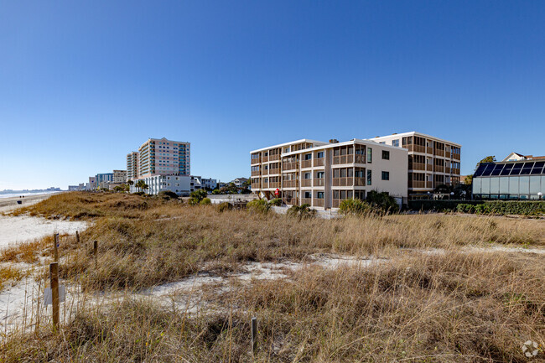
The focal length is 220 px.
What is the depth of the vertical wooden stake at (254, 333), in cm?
220.9
